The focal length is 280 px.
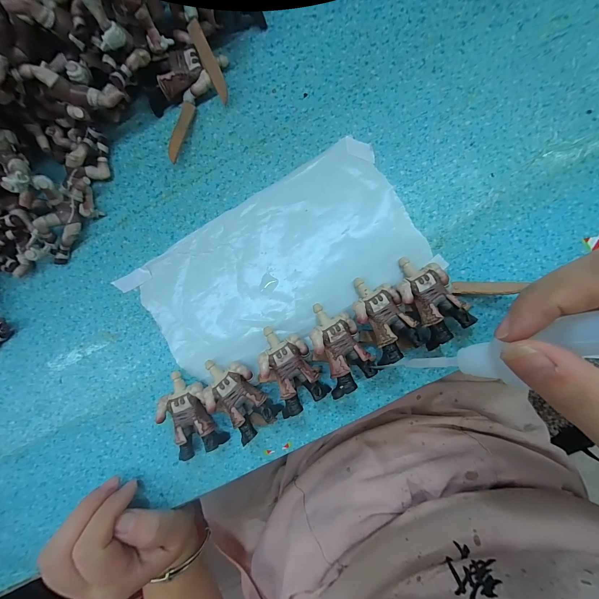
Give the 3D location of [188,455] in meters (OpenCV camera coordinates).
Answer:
(-0.079, 0.111, 0.203)

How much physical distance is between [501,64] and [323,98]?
4.75 inches

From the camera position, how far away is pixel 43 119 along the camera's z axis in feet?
0.635

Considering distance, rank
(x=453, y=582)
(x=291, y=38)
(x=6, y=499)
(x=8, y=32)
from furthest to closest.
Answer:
(x=6, y=499)
(x=291, y=38)
(x=453, y=582)
(x=8, y=32)

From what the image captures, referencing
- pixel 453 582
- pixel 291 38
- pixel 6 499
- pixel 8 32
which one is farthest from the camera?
pixel 6 499

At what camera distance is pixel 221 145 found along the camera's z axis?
8.18 inches

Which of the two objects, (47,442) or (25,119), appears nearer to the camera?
(25,119)

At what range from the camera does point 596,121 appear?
0.616 ft

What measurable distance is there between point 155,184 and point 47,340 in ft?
0.486

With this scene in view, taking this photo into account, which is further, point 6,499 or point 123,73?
point 6,499

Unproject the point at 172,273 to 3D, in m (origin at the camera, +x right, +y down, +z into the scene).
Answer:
(-0.095, -0.019, 0.212)

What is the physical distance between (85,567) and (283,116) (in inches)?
12.70

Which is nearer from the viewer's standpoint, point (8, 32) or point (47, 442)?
point (8, 32)

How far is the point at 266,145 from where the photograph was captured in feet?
0.674

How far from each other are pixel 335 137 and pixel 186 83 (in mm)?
108

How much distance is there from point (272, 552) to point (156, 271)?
1.053 ft

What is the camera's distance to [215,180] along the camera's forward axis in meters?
0.209

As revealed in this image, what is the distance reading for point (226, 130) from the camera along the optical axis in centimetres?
20.7

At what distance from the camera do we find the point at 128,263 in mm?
216

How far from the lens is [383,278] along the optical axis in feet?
0.660

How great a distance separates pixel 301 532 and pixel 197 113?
1.257 ft

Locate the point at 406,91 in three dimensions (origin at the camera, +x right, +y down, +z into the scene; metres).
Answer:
(0.074, -0.145, 0.197)

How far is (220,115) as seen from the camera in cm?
20.6
